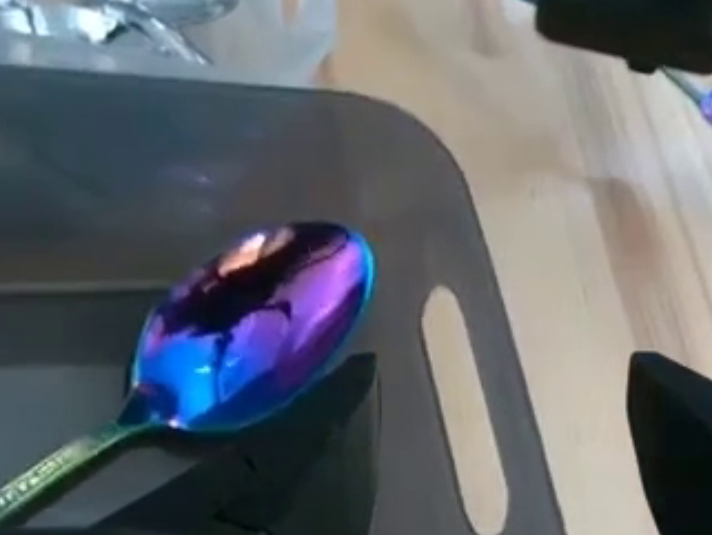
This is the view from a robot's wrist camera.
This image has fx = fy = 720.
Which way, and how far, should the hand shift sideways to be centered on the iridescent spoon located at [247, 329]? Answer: Left 58 millimetres.
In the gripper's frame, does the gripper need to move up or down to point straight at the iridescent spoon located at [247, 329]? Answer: Down.
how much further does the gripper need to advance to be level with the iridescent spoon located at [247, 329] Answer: 59 millimetres.
